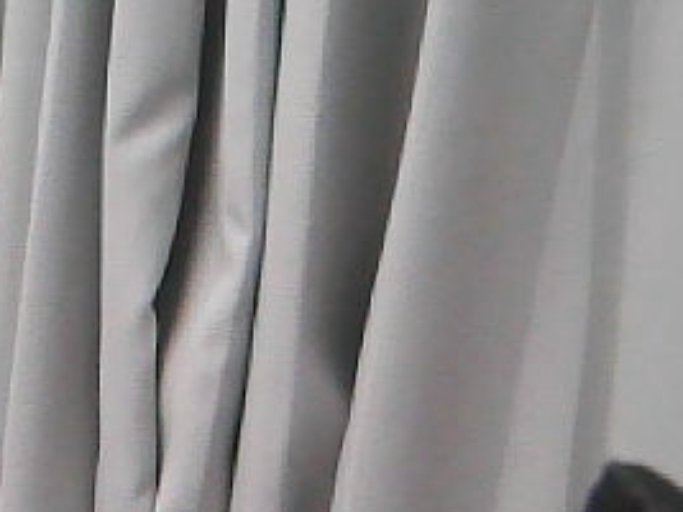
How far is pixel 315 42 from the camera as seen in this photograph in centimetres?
61.4

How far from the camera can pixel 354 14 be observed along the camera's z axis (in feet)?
2.040

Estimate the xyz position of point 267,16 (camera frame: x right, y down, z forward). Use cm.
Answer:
(-3.7, -12.1, 62.8)

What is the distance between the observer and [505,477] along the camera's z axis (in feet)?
2.109

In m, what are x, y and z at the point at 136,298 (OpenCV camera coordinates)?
(-0.105, 0.022, 0.639)

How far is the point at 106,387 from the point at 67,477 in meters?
0.067

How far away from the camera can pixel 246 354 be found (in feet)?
2.088

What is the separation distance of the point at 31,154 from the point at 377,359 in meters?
0.217

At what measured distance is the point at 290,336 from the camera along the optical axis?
2.042 ft

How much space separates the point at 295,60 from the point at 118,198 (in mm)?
118

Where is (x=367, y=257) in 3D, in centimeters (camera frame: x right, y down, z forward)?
(1.3, 0.1, 64.3)

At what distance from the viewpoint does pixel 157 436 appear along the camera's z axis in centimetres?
64.7

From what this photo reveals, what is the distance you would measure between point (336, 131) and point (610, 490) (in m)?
0.519

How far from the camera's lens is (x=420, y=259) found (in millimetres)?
617

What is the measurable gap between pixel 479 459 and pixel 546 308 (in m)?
0.082

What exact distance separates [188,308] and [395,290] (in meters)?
0.108

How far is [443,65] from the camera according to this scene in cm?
60.6

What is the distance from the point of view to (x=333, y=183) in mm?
625
